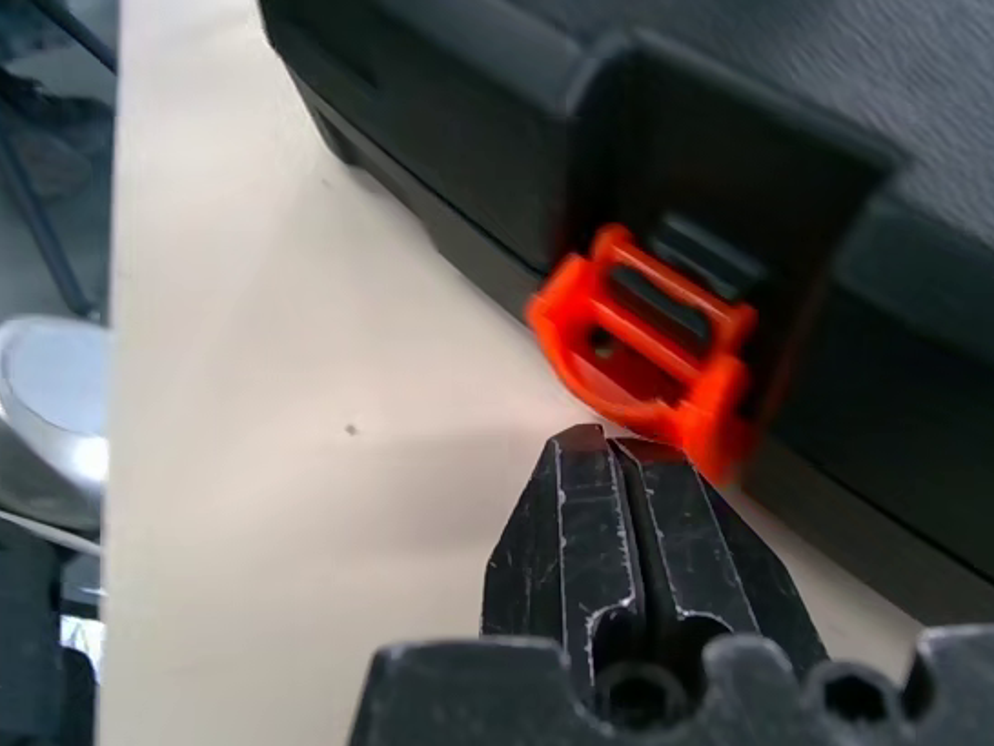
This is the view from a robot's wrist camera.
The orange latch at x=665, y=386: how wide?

2.1 cm

